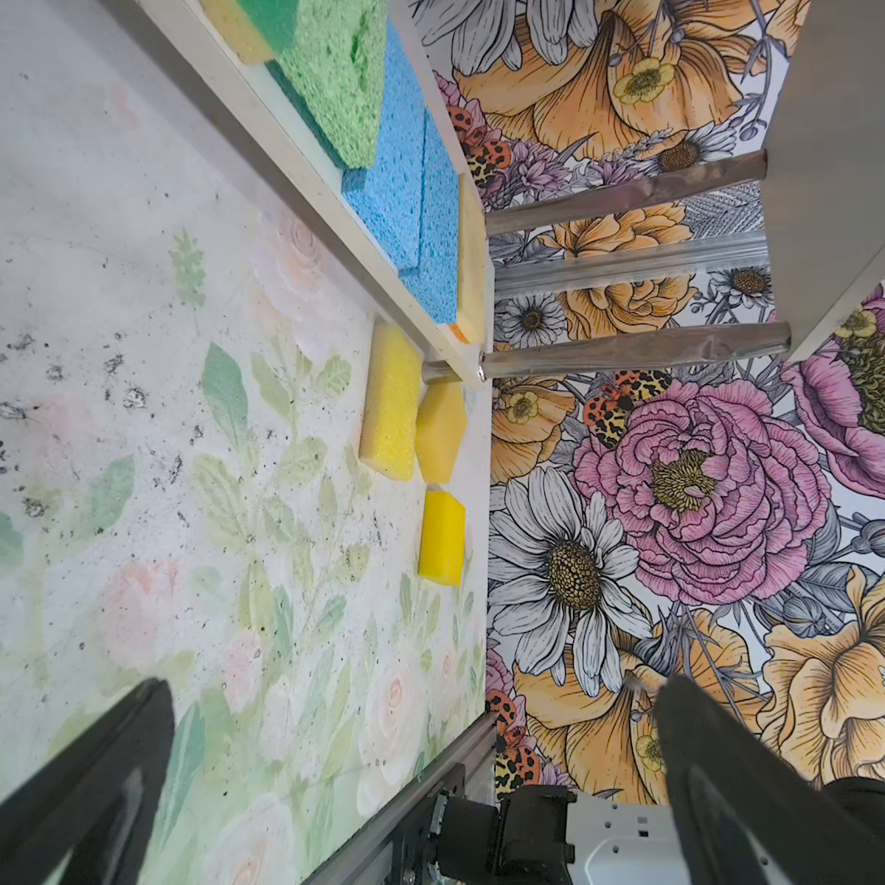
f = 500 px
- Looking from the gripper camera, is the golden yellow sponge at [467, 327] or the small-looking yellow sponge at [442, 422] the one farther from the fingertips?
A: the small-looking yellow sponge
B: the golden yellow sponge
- A
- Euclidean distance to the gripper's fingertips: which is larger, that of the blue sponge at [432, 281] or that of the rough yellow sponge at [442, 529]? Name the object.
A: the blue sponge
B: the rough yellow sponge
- B
